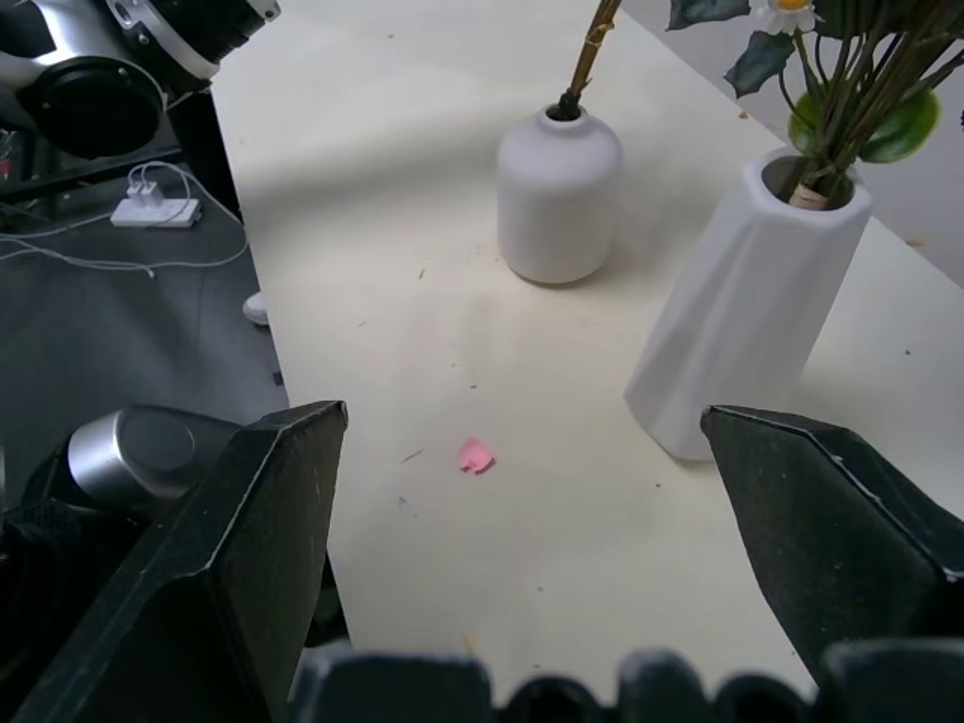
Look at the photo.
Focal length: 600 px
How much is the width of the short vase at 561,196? 6.6 cm or so.
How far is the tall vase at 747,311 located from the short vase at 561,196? Roughly 12.7 cm in a straight line.
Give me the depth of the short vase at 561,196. About 31.4 cm from the camera.
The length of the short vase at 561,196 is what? 9.5 cm or so.
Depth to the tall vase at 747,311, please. Roughly 22.4 cm.
